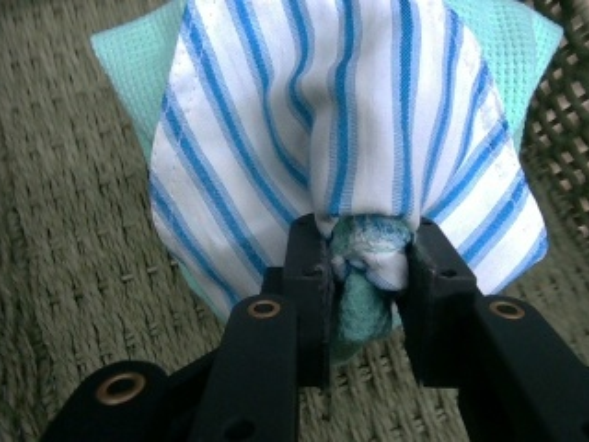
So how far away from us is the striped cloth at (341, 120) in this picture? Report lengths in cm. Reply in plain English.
The z-distance from the camera to the striped cloth at (341, 120) is 8.6 centimeters.
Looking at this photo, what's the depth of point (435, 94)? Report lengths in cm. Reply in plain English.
The estimated depth of point (435, 94) from the camera is 8.7 centimeters.
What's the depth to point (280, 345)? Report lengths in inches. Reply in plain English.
Seen from the camera, point (280, 345) lies at a depth of 2.5 inches.
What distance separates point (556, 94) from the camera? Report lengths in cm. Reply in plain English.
The estimated depth of point (556, 94) from the camera is 17.4 centimeters.
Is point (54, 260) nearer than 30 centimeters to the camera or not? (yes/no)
yes
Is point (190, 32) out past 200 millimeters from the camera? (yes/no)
no
